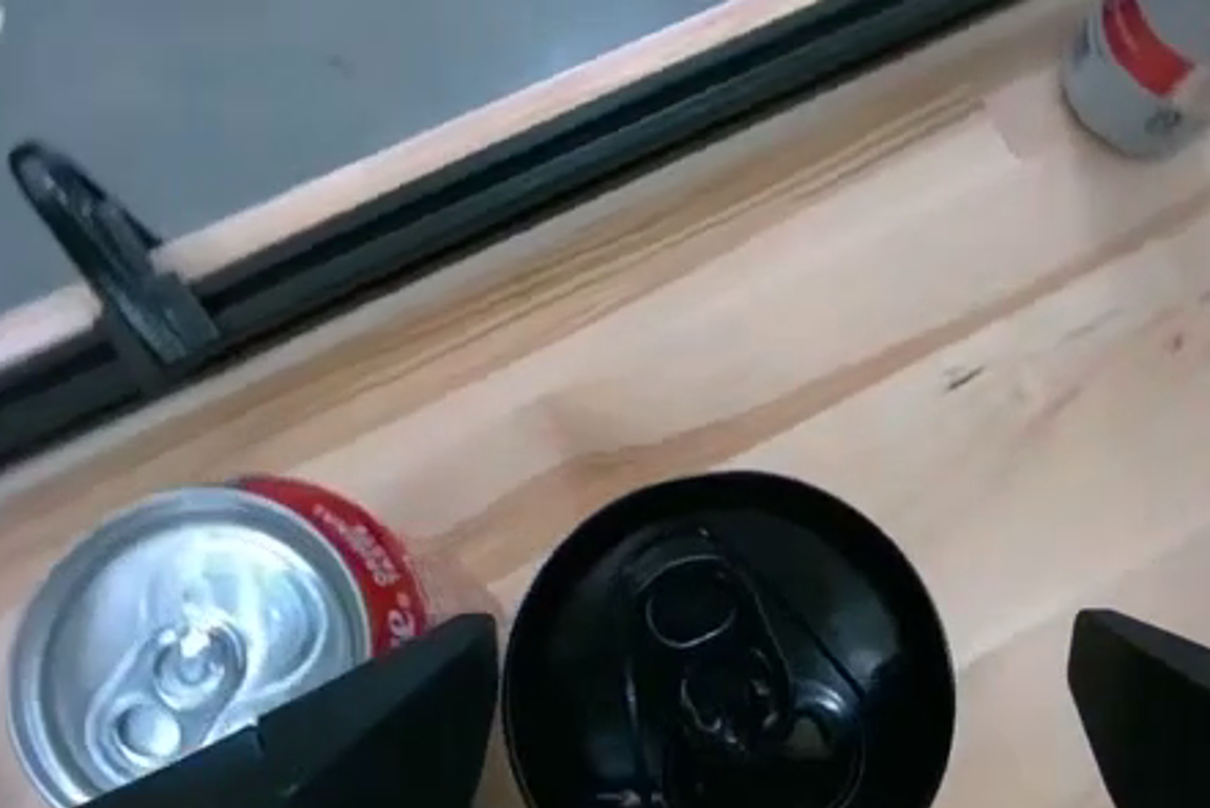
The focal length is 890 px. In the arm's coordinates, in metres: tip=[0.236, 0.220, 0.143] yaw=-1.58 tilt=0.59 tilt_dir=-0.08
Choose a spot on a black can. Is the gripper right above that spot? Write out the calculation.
Black can: at (729, 683)
Where the gripper would land: (787, 658)
Offset right in the picture ~ -0.007 m
Offset up in the picture ~ -0.003 m
Picture right, in the arm's axes = (cos(yaw), sin(yaw)) = (cos(-1.58), sin(-1.58)) = (-0.009, -1.000)
Picture up, in the arm's axes = (-sin(yaw), cos(yaw)) = (1.000, -0.009)
Move = offset right * picture right + offset up * picture up = -0.007 * (-0.009, -1.000) + (-0.003) * (1.000, -0.009) = (-0.003, 0.007) m
Goal = tip + move = (0.236, 0.220) + (-0.003, 0.007) = (0.233, 0.227) m
Distance to move = sqrt((-0.003)**2 + 0.007**2) = 0.008 m
Lined up (within 0.02 m)? 0.008 < 0.02, so yes
